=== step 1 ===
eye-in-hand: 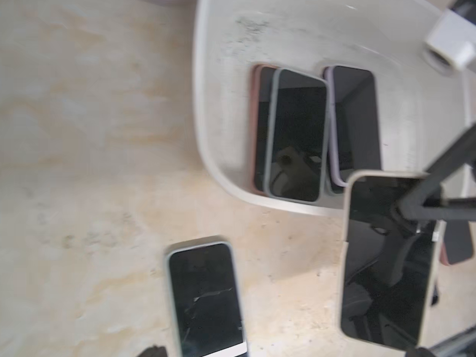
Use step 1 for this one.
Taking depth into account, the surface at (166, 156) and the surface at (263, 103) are 122 millimeters apart.
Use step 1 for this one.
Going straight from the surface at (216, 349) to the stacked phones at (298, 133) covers 244 millimeters.
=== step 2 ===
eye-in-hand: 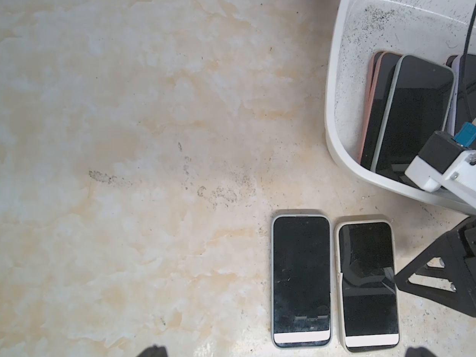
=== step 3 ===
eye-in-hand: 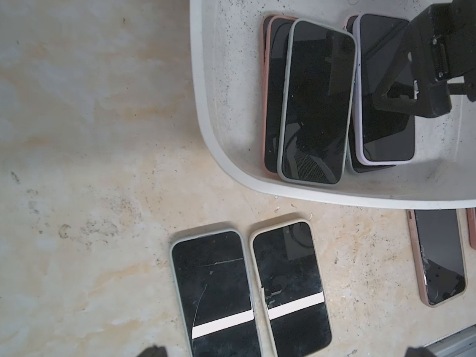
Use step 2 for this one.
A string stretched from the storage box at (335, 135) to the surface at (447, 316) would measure 269 millimeters.
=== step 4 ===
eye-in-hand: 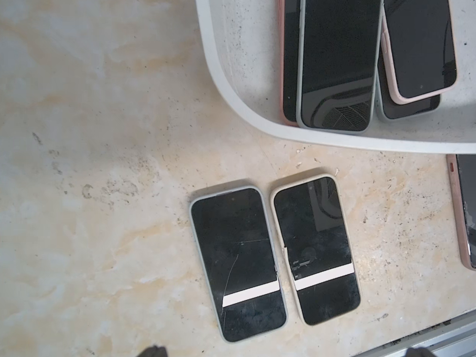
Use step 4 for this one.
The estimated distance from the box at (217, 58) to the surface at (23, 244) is 232 millimeters.
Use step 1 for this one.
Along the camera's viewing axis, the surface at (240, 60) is 343 millimeters out.
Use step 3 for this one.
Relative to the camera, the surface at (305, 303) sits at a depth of 272 millimeters.
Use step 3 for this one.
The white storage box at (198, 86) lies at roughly 201 millimeters from the camera.
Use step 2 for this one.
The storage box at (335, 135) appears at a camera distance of 239 millimeters.
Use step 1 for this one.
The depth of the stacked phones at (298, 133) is 296 millimeters.
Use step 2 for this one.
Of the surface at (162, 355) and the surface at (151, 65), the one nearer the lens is the surface at (162, 355).
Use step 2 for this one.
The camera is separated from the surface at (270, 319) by 287 millimeters.
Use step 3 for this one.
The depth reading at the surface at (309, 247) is 277 millimeters.
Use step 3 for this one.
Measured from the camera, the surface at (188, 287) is 257 millimeters away.
